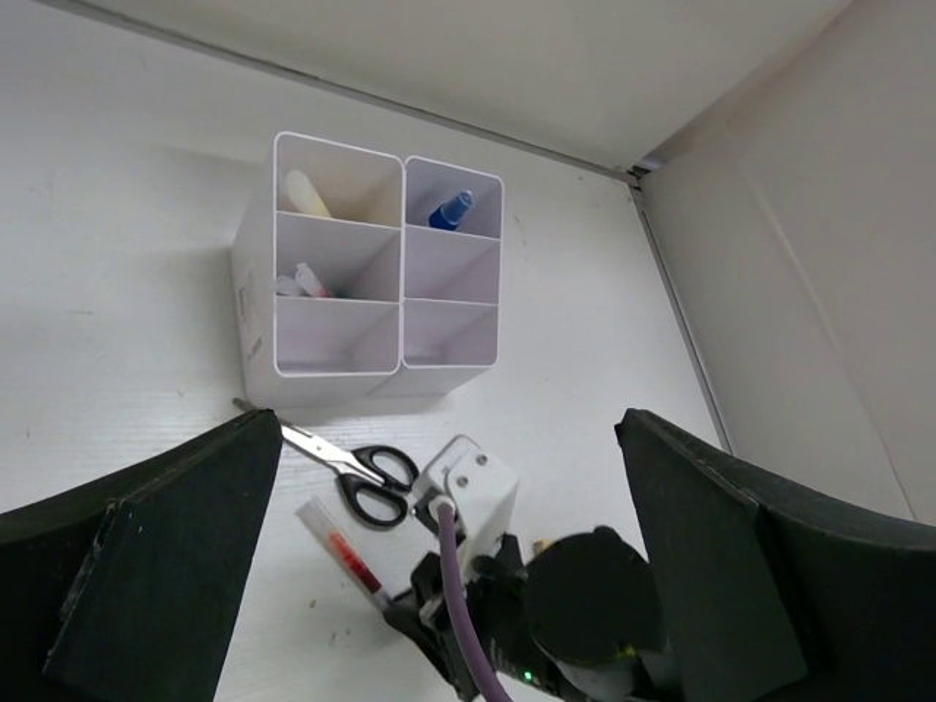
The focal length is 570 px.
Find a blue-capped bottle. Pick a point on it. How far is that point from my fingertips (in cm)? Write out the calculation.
Where the fingertips would meet: pixel (449, 421), depth: about 14.9 cm
Blue-capped bottle: pixel (446, 218), depth: about 46.0 cm
Forward = object depth - fingertip depth = 46.0 - 14.9 = 31.1 cm
Right of the fingertips: about -1.5 cm
Down from the fingertips: about -12.9 cm
Distance = sqrt(forward^2 + right^2 + down^2) = sqrt(31.1^2 + (-1.5)^2 + (-12.9)^2) = 33.7 cm
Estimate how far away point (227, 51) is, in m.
0.56
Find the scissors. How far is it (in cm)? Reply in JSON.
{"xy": [359, 476], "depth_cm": 44.8}
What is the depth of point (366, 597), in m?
0.42
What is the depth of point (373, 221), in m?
0.45
